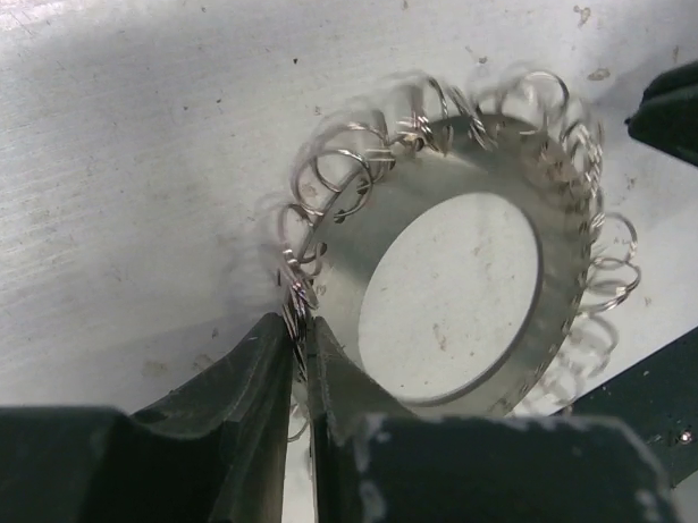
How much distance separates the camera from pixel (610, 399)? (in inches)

10.7 inches

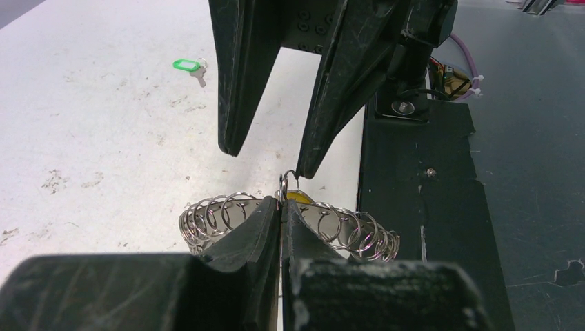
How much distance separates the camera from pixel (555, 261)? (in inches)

11.0 inches

